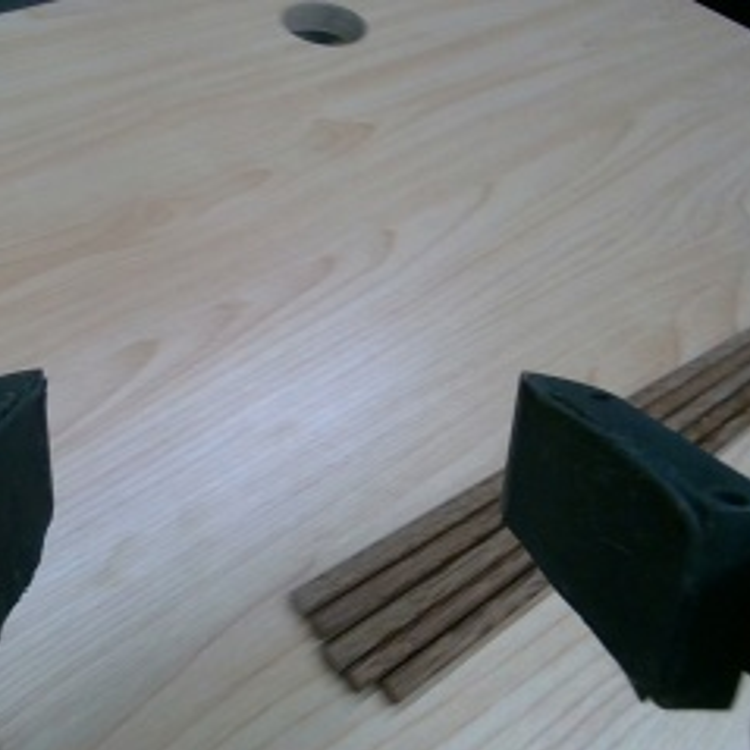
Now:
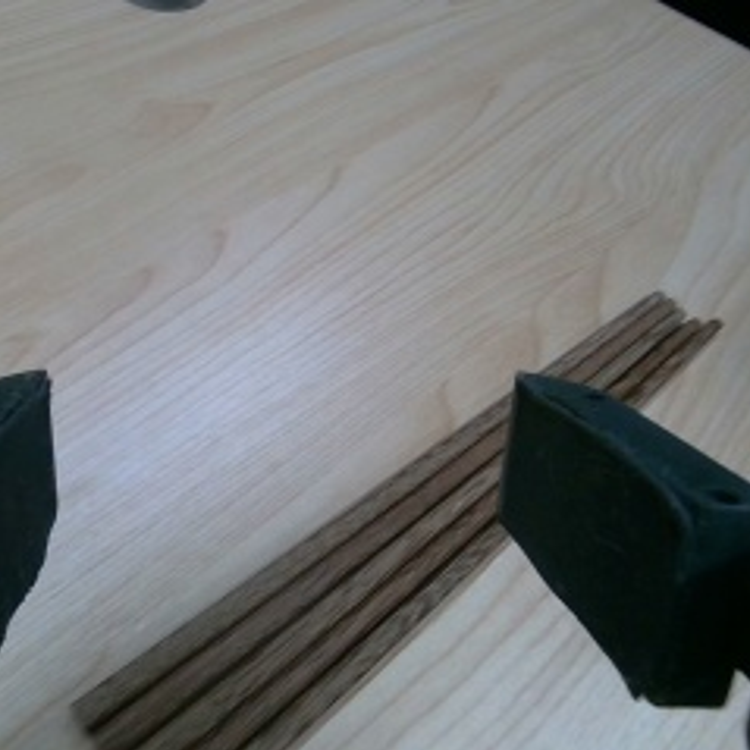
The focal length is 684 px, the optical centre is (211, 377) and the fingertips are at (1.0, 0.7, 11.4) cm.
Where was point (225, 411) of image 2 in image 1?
[403, 377]
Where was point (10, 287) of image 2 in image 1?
[216, 265]
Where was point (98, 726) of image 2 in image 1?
[316, 611]
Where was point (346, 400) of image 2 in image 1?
[507, 377]
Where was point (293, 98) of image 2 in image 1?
[446, 123]
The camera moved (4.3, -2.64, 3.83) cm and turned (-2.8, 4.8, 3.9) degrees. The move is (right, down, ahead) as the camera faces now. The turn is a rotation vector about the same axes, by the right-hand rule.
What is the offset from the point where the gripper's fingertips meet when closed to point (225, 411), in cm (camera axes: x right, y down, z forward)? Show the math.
Match in image 1: (403, 377)
Lens distortion: small
Without the rotation = (403, 377) rotated by (2.8, -4.8, -3.9) degrees = (341, 333)
Parallax in x = 341 − 225 = 116 px
Pixels from centre = 341 − 211 = 130 px
Depth = (focal length × move right − pixels from centre × move ahead) ÷ parallax = (684 × 4.3 − 130 × 3.83) ÷ 116 = (2941.2 − 497.9) ÷ 116 = 2443.3 ÷ 116 = 21.1 cm
Right of the camera = (x − centre x) × depth ÷ focal length = (225 − 211) × 21.1 ÷ 684 = 0.4 cm
Down from the camera = (y − centre y) × depth ÷ focal length = (411 − 377) × 21.1 ÷ 684 = 1.0 cm
Offset = (right, down, depth) − fingertips = (0.4, 1.0, 21.1) − (1.0, 0.7, 11.4) = (-0.6, 0.3, 9.7) cm
If I closed now, would that point be between the fingertips? no
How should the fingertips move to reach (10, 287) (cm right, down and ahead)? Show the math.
Match in image 1: (216, 265)
Lens distortion: small
Without the rotation = (216, 265) rotated by (2.8, -4.8, -3.9) degrees = (150, 232)
Parallax in x = 150 − 10 = 140 px
Pixels from centre = 150 − 211 = -61 px
Depth = (focal length × move right − pixels from centre × move ahead) ÷ parallax = (684 × 4.3 − (-61) × 3.83) ÷ 140 = (2941.2 − (-233.63)) ÷ 140 = 3174.83 ÷ 140 = 22.7 cm
Right of the camera = (x − centre x) × depth ÷ focal length = (10 − 211) × 22.7 ÷ 684 = -6.7 cm
Down from the camera = (y − centre y) × depth ÷ focal length = (287 − 377) × 22.7 ÷ 684 = -3.0 cm
Offset = (right, down, depth) − fingertips = (-6.7, -3.0, 22.7) − (1.0, 0.7, 11.4) = (-7.7, -3.7, 11.3) cm
If I closed now, would that point be between the fingertips? no
